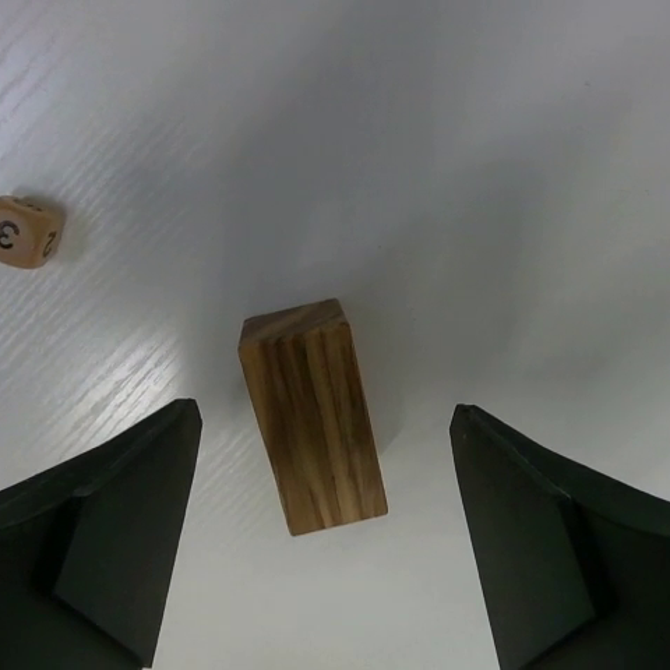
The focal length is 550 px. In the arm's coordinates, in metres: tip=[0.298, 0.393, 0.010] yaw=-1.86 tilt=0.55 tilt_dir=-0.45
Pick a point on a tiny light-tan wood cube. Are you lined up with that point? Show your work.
Tiny light-tan wood cube: at (20, 231)
Going straight down, the gripper lands at: (319, 421)
Gap right in the image ≈ -0.076 m
Gap up in the image ≈ 0.051 m
Image right, in the arm's axes = (cos(yaw), sin(yaw)) = (cos(-1.86), sin(-1.86)) = (-0.285, -0.958)
Image up, in the arm's axes = (-sin(yaw), cos(yaw)) = (0.958, -0.285)
Move = gap right × image right + gap up × image up = -0.076 × (-0.285, -0.958) + 0.051 × (0.958, -0.285) = (0.071, 0.058) m
Target = tip + move = (0.298, 0.393) + (0.071, 0.058) = (0.369, 0.451) m
Distance to move = √(0.071² + 0.058²) = 0.092 m
Lined up (within 0.02 m)? 0.092 ≥ 0.02, so no
